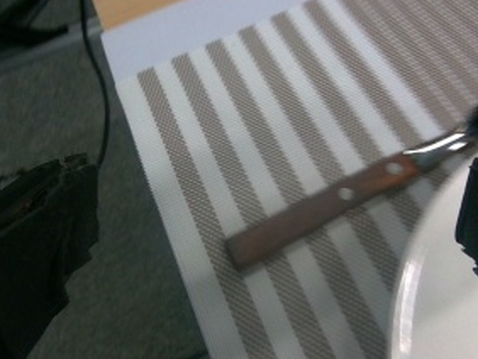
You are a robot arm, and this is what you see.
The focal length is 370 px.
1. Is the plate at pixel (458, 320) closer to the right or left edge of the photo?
right
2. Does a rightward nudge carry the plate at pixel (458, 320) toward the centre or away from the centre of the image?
away from the centre
